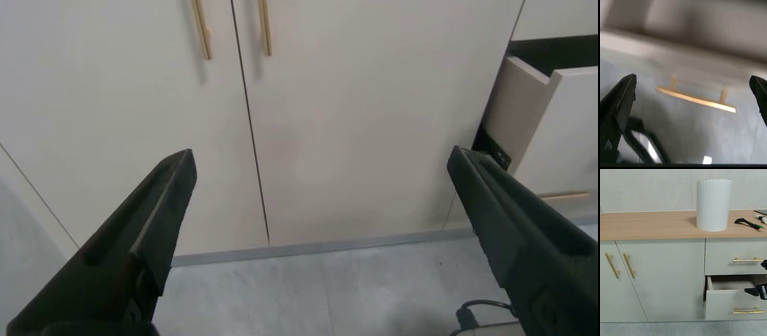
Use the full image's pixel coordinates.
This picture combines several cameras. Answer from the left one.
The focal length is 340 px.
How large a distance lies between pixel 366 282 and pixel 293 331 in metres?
0.206

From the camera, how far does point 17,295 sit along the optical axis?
0.585 metres

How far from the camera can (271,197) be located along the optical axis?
66.2 centimetres

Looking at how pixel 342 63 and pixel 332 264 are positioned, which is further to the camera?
pixel 332 264

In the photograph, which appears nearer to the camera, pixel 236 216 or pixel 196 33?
pixel 196 33

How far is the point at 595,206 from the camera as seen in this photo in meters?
0.781

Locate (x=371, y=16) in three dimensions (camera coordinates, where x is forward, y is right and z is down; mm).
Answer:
(468, 97, -207)

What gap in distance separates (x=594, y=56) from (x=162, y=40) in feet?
2.143

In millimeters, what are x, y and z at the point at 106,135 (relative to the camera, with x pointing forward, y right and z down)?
(532, -302, -51)

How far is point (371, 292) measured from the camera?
787mm

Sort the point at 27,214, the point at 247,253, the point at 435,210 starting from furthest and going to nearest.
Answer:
the point at 247,253 > the point at 435,210 > the point at 27,214

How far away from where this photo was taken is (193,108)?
0.520m

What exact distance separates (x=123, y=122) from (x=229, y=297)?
0.468 m

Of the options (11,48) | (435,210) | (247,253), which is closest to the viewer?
(11,48)

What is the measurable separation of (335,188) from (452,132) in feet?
0.772

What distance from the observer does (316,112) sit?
0.555 m

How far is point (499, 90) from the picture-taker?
1.884 ft

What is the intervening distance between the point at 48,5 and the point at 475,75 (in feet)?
1.973

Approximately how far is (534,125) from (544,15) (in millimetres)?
161

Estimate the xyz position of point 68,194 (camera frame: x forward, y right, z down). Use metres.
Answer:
(0.594, -0.406, 0.048)

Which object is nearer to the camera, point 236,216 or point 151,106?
point 151,106

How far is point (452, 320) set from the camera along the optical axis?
72.8 cm

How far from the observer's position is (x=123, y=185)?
59.7 cm
